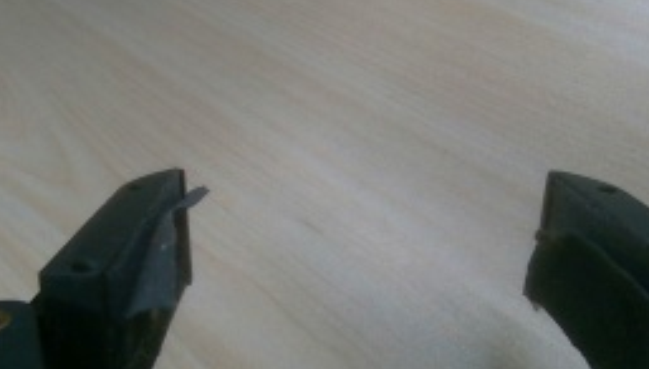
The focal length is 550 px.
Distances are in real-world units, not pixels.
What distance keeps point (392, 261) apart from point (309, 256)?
2.2 centimetres

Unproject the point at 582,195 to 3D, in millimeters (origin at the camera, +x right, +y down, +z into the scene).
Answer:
(39, 2, 83)

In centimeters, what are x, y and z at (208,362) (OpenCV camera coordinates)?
(-2.8, 4.4, 13.5)

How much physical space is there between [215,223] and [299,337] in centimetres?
4.1

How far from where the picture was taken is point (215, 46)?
0.620ft

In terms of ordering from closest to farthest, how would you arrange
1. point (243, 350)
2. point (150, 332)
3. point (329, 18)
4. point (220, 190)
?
point (150, 332), point (243, 350), point (220, 190), point (329, 18)

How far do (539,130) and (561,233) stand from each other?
75 millimetres

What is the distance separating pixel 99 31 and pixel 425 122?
12.8cm

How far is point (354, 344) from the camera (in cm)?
13.2

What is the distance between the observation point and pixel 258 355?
0.440ft

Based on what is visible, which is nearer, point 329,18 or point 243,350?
point 243,350

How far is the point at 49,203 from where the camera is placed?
0.166 meters

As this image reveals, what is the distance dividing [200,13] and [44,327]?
0.507 feet

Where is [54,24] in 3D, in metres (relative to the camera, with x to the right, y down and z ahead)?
(-0.105, -0.063, 0.209)

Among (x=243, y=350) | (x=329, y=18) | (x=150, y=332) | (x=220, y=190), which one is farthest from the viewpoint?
(x=329, y=18)

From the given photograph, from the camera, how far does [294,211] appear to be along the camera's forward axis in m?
0.152

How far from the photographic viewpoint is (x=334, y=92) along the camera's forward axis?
0.171 m

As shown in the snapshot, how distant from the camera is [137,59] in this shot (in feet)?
0.629

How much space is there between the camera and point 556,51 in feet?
0.543

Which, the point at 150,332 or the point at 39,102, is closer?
the point at 150,332

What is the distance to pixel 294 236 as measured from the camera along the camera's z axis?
0.488 ft

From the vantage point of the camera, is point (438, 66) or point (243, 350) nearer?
point (243, 350)

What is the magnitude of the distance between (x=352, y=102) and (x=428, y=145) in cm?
2.8
